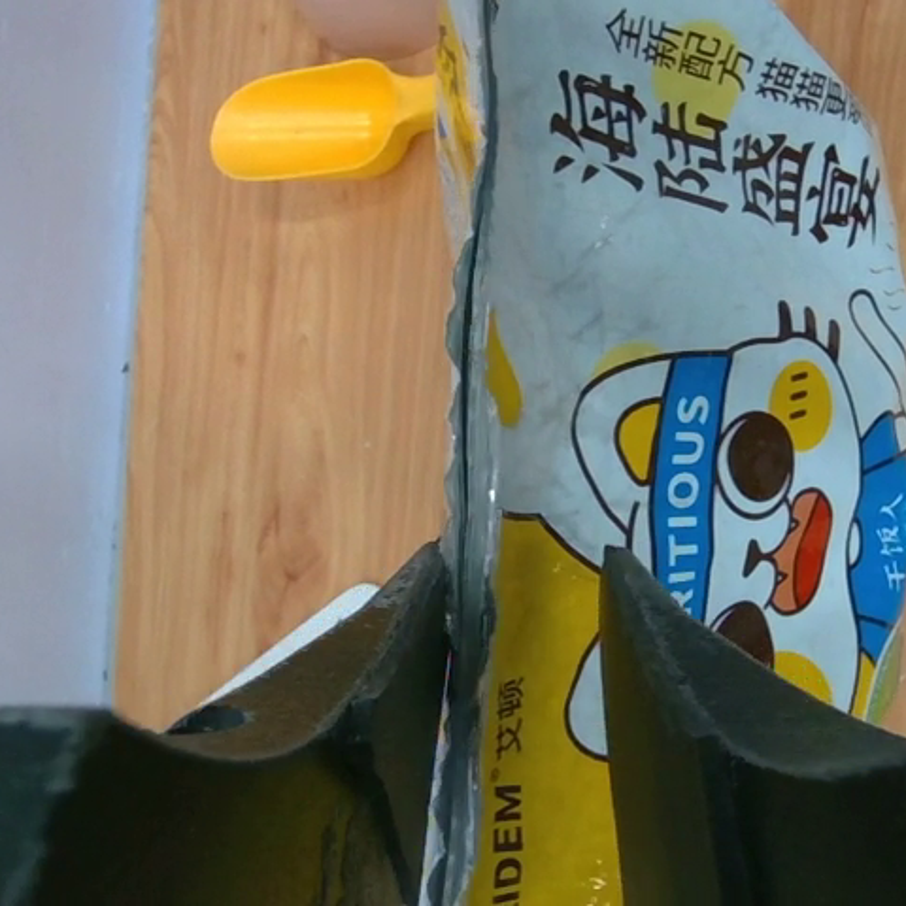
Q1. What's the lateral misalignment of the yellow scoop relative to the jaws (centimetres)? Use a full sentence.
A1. With respect to the gripper tips, the lateral displacement of the yellow scoop is 11.3 cm left.

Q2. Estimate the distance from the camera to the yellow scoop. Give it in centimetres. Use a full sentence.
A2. From the lens, the yellow scoop is about 43.5 cm away.

